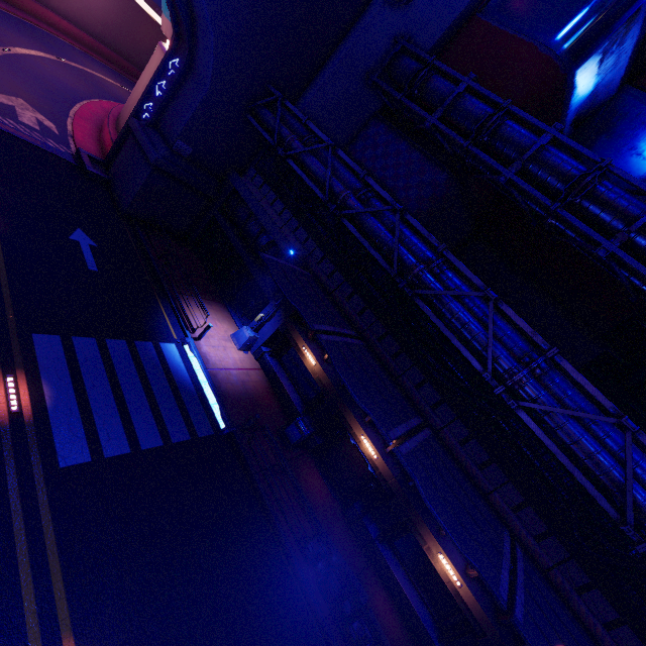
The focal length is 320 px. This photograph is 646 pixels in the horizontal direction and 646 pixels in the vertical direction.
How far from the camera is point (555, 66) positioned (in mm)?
16062

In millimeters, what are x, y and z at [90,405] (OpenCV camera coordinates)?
(-7124, 2519, 9891)

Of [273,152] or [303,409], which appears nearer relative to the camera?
[303,409]

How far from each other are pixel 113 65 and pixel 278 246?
4605 cm

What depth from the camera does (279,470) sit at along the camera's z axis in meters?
13.3

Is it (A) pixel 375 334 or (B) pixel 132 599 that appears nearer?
(B) pixel 132 599

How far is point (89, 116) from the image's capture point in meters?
25.0

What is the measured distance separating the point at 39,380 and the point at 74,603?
578 cm

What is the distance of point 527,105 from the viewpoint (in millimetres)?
16812

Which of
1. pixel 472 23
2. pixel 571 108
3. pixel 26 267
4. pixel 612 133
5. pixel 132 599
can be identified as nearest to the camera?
pixel 132 599

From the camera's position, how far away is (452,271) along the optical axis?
513 inches

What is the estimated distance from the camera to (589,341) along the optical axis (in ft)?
63.5

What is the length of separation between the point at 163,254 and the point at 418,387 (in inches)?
584

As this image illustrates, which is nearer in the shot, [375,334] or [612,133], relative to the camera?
[375,334]

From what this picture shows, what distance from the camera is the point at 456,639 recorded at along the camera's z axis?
12.0 meters

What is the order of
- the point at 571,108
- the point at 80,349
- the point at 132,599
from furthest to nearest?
the point at 571,108 > the point at 80,349 > the point at 132,599

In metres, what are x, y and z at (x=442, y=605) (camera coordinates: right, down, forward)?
(4.65, 10.98, 12.57)

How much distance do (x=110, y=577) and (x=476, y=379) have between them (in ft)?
43.3

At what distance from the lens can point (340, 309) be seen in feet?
50.3

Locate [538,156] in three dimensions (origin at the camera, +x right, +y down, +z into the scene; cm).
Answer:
(932, -718, 1398)

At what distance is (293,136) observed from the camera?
1647 centimetres

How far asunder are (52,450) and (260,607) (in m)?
7.23

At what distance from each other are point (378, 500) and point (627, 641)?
803cm
